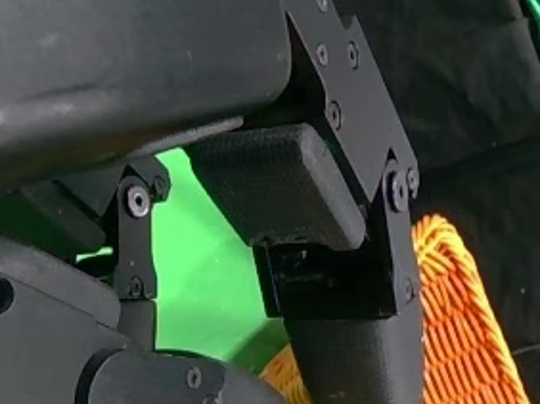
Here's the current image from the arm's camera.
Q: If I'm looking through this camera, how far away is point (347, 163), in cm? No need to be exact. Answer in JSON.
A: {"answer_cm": 13}
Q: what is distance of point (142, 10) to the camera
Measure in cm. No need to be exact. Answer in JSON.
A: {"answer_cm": 7}
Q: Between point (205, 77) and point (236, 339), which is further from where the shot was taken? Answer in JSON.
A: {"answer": "point (236, 339)"}
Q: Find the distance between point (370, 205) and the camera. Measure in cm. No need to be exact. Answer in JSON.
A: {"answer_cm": 14}
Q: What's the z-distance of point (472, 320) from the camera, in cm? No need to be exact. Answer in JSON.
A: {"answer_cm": 44}
